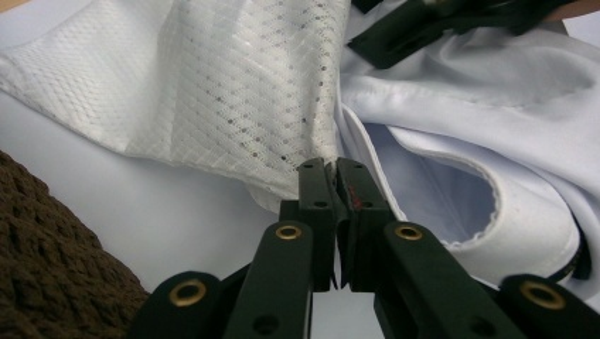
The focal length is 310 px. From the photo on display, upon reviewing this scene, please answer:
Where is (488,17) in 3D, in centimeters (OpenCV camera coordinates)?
(7.8, -6.3, 12.6)

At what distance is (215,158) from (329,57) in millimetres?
61

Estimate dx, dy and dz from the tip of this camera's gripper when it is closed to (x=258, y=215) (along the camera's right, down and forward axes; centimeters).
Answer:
(-3.6, 2.1, 7.9)

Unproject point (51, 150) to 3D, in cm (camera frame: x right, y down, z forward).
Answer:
(-17.1, -1.3, 20.9)

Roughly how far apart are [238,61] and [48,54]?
225mm

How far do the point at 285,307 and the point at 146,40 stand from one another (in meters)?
0.280

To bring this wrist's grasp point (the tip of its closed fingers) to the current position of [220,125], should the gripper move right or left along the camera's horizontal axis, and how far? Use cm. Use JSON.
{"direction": "left", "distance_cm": 4.2}

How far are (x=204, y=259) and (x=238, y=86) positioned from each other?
0.108m

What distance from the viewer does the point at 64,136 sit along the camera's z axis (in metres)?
0.215

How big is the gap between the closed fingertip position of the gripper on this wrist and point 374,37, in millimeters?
75

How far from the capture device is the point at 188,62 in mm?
135

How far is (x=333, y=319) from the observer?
165mm

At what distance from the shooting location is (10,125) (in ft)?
0.714

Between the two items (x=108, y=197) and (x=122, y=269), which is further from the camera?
(x=108, y=197)

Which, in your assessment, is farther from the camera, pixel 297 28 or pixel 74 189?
pixel 74 189

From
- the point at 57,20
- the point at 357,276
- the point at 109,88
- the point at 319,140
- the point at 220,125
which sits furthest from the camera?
the point at 57,20

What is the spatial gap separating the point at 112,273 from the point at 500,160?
17.4cm

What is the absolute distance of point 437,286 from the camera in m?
0.052

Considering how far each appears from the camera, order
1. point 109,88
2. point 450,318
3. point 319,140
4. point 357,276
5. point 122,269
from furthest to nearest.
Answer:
point 109,88, point 122,269, point 319,140, point 357,276, point 450,318

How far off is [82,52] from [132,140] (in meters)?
0.108

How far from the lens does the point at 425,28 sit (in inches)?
5.42

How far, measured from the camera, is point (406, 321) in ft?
0.203

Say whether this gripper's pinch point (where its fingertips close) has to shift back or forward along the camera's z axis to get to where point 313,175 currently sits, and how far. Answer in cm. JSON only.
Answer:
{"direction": "back", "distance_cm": 2.3}

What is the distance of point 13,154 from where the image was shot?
20.6 centimetres

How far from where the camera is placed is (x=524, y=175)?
0.113 meters

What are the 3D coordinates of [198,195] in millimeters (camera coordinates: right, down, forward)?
(-65, 17, 197)

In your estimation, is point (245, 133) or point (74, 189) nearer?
point (245, 133)
